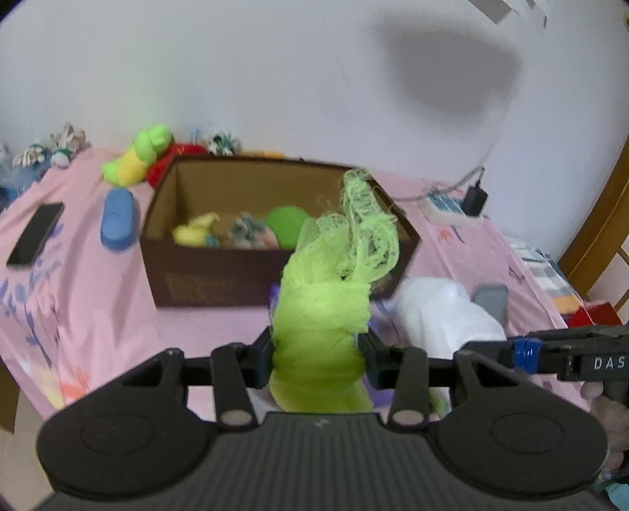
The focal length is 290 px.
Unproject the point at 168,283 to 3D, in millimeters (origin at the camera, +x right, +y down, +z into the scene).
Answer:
(-169, 24, 286)

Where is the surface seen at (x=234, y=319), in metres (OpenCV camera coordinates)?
(-0.107, 0.069, 0.334)

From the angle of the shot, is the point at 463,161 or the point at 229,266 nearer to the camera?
the point at 229,266

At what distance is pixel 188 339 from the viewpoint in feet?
0.967

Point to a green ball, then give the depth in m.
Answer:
(286,224), 0.389 m

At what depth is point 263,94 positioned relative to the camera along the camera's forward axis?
592 mm

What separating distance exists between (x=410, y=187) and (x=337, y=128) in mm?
253

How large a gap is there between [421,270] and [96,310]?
51.2 centimetres

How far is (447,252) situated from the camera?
0.560 m

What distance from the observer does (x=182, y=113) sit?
577 mm

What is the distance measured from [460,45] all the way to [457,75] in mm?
93

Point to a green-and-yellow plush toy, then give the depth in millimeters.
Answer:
(137,155), 465 millimeters

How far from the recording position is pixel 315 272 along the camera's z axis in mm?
120

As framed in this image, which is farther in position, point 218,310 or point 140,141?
point 140,141

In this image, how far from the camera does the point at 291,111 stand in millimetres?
634

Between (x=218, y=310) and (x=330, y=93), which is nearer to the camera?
(x=218, y=310)

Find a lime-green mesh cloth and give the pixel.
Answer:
(326, 310)

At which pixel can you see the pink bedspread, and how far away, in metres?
[79,275], 0.317 metres

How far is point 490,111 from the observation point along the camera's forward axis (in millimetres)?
687

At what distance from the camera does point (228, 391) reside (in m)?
0.071

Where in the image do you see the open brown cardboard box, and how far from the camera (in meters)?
[220, 275], 0.290 meters

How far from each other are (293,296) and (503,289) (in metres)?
0.291

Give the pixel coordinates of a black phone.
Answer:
(35, 233)
